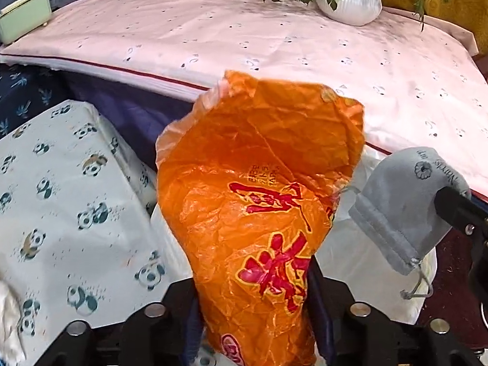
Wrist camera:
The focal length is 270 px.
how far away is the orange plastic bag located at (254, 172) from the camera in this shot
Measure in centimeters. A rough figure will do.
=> 11 centimeters
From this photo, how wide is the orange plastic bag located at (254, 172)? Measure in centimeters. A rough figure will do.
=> 7 centimeters
